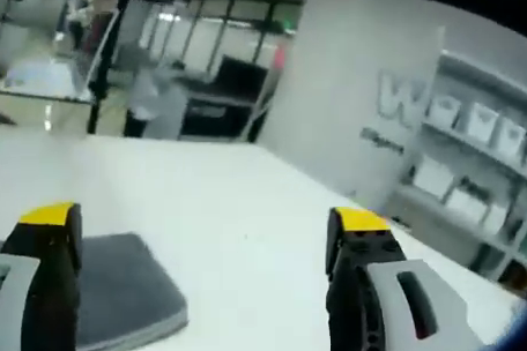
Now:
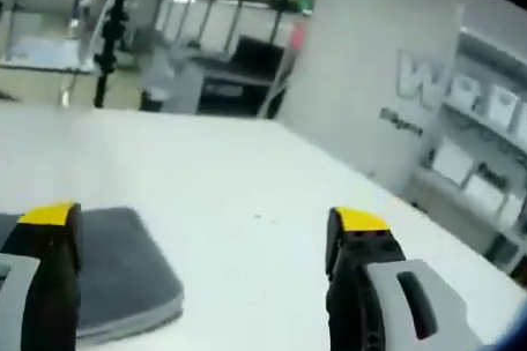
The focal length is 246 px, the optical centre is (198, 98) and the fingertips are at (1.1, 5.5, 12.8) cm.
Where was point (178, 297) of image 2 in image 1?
[183, 310]
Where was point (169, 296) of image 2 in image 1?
[174, 308]
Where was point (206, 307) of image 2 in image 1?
[206, 317]
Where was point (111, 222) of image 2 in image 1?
[116, 246]
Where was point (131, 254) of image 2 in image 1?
[136, 273]
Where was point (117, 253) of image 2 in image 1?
[123, 273]
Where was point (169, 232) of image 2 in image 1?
[170, 252]
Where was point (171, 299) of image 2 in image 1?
[177, 311]
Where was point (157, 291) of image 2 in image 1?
[163, 304]
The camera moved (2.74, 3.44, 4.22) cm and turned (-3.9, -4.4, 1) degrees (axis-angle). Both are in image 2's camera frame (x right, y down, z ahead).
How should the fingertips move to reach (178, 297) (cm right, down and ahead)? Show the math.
In image 1: (183, 310)
Lens distortion: too large to triangulate
Depth by eye ≈ 21.1 cm
Right of the camera ≈ -2.2 cm
Down from the camera ≈ 22.8 cm
From the fingertips = (right, down, depth) − fingertips = (-2.2, 22.8, 21.1) − (1.1, 5.5, 12.8) = (-3.3, 17.3, 8.3) cm
If I closed now, would that point be between the fingertips? no
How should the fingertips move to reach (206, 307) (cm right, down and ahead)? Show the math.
In image 1: (206, 317)
Lens distortion: too large to triangulate
Depth by eye ≈ 21.9 cm
Right of the camera ≈ 1.0 cm
Down from the camera ≈ 25.7 cm
From the fingertips = (right, down, depth) − fingertips = (1.0, 25.7, 21.9) − (1.1, 5.5, 12.8) = (-0.1, 20.2, 9.1) cm
If I closed now, would that point be between the fingertips? no
